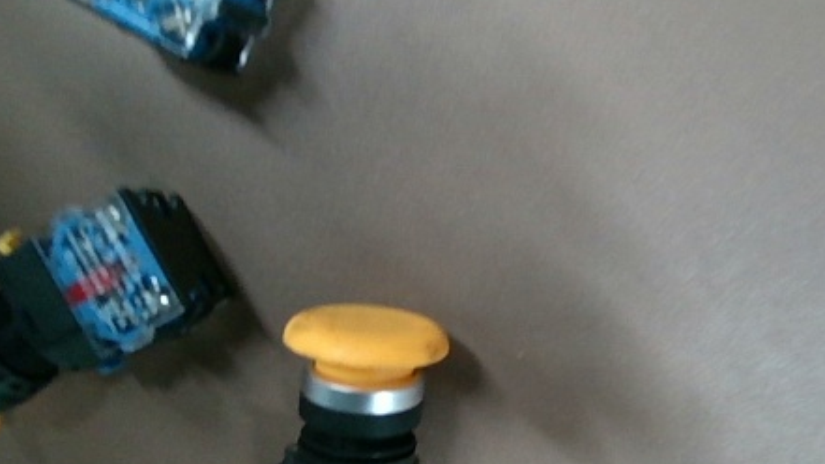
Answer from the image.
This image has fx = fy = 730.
From where this photo was taken, how far away is the yellow cap @ (365, 347)?
Approximately 16.2cm
